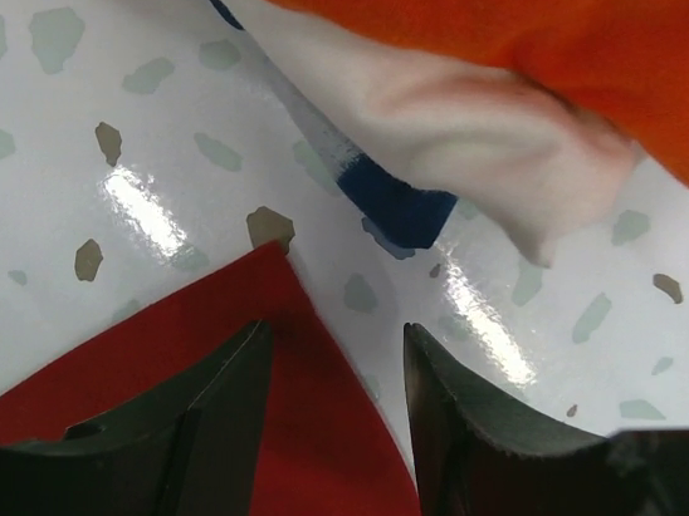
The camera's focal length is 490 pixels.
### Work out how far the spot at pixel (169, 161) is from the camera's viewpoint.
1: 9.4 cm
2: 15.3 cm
2

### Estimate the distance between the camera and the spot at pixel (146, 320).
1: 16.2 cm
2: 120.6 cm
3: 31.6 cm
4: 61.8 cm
1

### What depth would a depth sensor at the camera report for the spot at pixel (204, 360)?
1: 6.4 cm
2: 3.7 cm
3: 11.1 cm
3

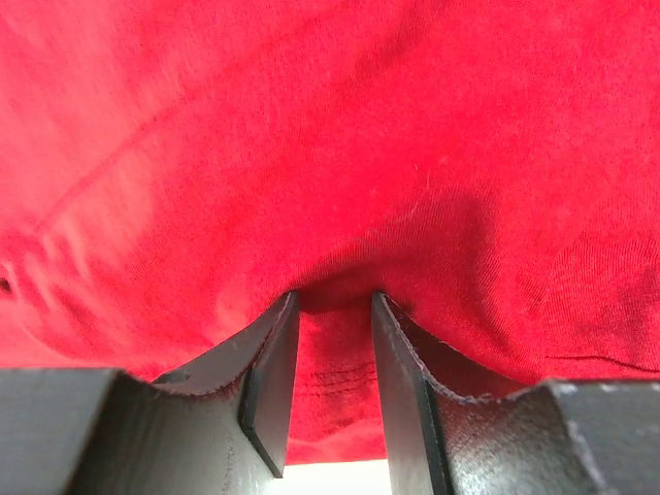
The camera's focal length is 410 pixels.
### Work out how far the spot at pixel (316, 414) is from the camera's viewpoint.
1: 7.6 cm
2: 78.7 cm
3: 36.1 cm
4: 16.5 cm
4

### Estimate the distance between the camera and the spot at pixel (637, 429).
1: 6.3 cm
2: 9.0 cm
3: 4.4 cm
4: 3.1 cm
4

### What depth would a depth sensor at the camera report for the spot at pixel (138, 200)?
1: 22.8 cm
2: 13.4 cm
2

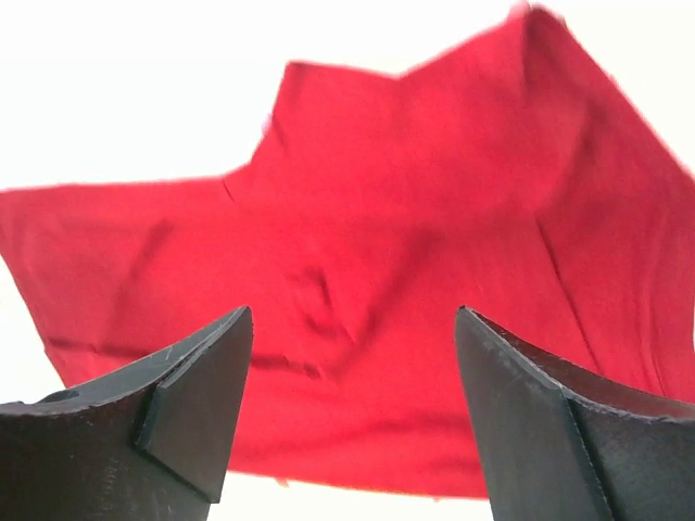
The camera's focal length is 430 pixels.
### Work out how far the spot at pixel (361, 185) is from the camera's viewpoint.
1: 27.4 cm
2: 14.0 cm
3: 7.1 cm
1

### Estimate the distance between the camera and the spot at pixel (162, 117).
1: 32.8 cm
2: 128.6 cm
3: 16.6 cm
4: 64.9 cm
1

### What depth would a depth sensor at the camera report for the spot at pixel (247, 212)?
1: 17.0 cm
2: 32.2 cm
2

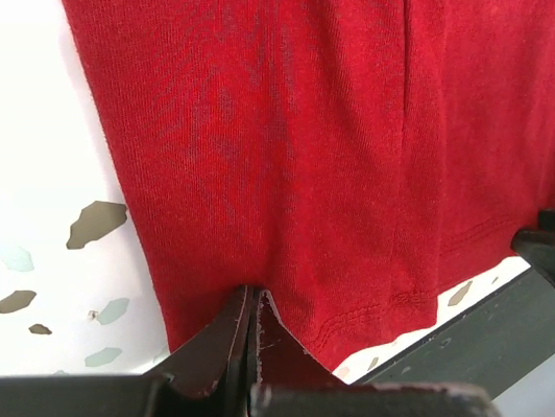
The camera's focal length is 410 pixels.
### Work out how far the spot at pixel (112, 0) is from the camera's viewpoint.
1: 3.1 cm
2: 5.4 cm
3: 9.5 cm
3

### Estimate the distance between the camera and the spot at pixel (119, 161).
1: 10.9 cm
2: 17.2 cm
1

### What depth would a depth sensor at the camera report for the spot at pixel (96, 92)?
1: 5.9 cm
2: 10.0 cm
2

